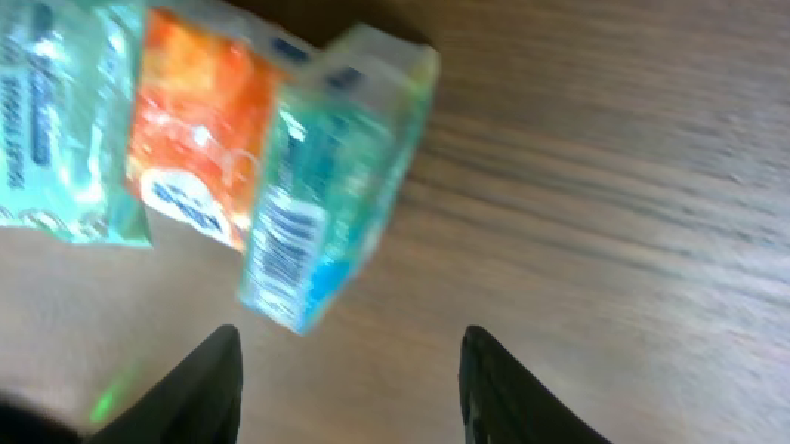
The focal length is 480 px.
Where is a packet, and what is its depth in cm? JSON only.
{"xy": [354, 104], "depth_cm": 10.1}
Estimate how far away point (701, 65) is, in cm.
11.6
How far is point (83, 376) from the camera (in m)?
0.332
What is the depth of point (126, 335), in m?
0.280
